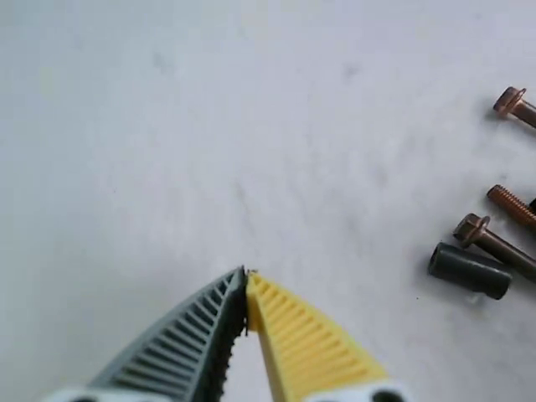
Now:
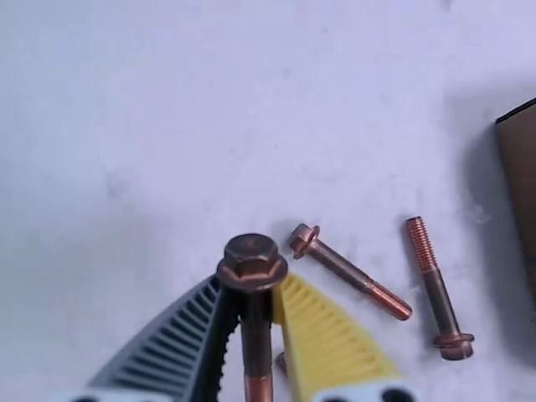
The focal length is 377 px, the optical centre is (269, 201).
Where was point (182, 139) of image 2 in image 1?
[404, 43]
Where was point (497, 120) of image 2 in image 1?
out of view
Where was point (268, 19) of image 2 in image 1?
out of view
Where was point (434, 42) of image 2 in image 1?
out of view
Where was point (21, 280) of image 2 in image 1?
[285, 125]
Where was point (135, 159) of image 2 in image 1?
[368, 55]
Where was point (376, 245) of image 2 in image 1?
out of view
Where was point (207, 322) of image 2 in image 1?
on the gripper
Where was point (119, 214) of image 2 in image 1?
[356, 88]
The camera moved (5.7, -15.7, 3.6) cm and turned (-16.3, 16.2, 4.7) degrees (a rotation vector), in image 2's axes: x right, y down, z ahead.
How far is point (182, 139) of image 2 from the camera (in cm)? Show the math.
Same point in image 1: (404, 43)
Lens distortion: small
Corrected for the turn = (404, 43) rotated by (16.3, -16.2, -4.7) degrees = (286, -98)
Parallax in y = -98 − 139 = -237 px
Pixels from centre = -98 − 201 = -299 px
Depth = (focal length × move down − pixels from centre × move ahead) ÷ parallax = (377 × (-15.7) − (-299) × 3.6) ÷ (-237) = (-5918.9 − (-1076.4)) ÷ (-237) = -4842.5 ÷ (-237) = 20.4 cm
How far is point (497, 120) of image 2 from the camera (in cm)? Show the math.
Same point in image 1: out of view, so can't triangulate
Estimated depth ≈ 22.6 cm
